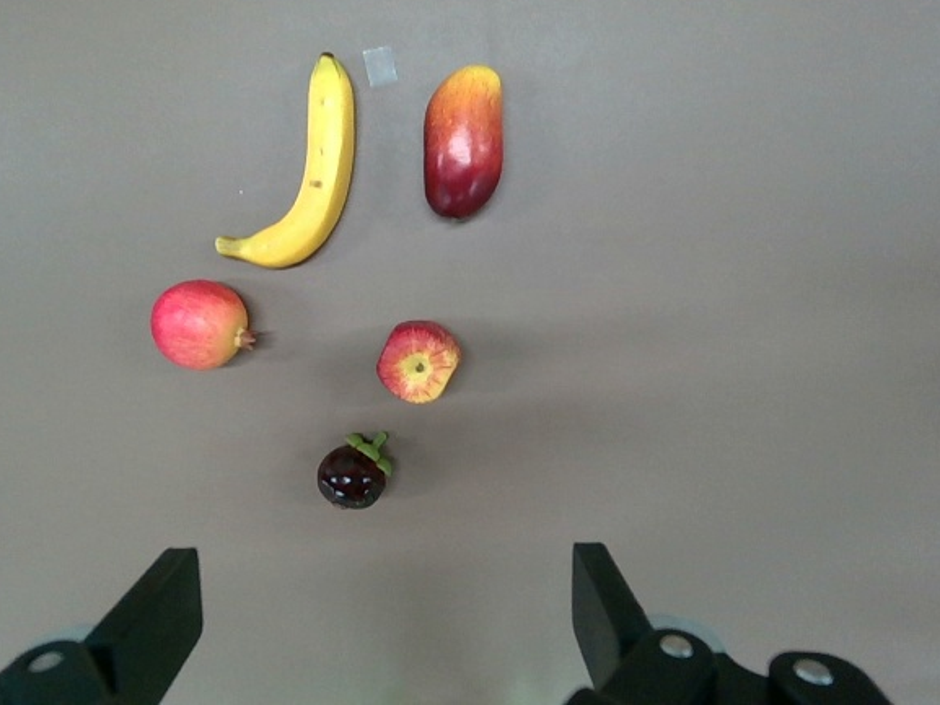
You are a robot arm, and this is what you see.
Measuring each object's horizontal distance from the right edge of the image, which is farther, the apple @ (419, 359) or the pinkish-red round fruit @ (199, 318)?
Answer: the pinkish-red round fruit
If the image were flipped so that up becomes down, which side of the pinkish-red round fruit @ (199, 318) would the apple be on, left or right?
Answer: right
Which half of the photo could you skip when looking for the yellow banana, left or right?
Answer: right
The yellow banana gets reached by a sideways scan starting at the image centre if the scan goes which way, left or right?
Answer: left
